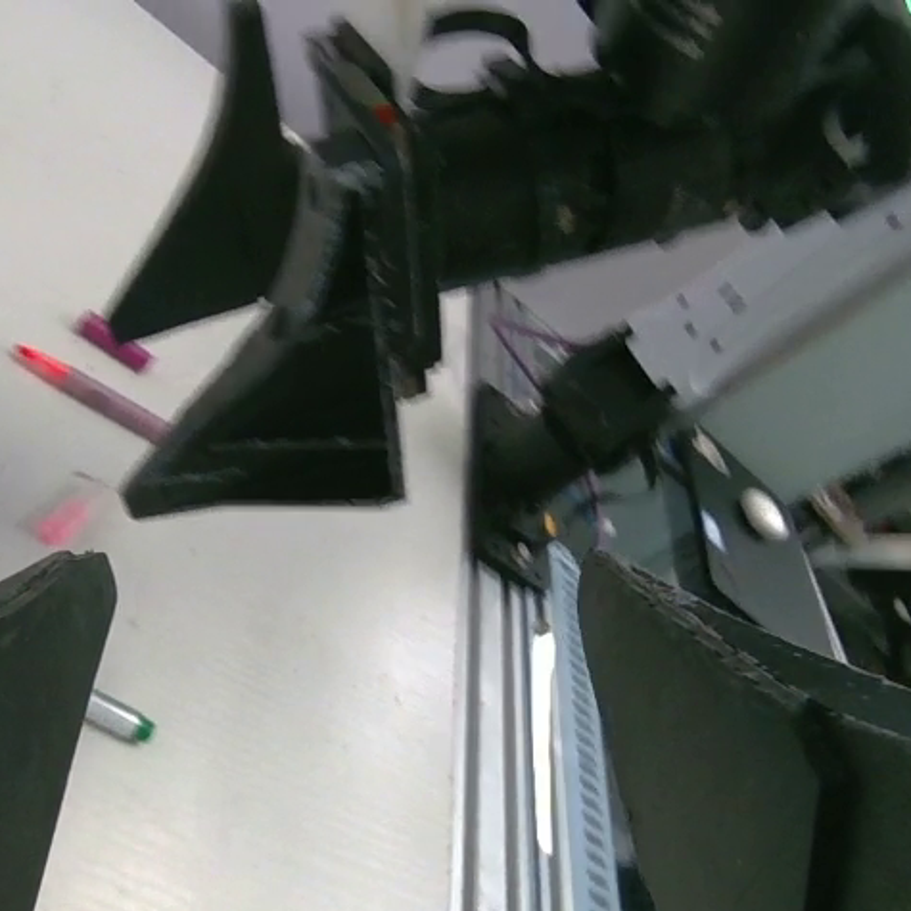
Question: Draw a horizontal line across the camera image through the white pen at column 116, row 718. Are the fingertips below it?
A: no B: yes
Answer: A

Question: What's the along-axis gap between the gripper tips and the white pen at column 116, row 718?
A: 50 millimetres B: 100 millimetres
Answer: A

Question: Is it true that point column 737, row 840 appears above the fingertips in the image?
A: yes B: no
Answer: B

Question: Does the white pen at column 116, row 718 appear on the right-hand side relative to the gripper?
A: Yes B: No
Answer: B

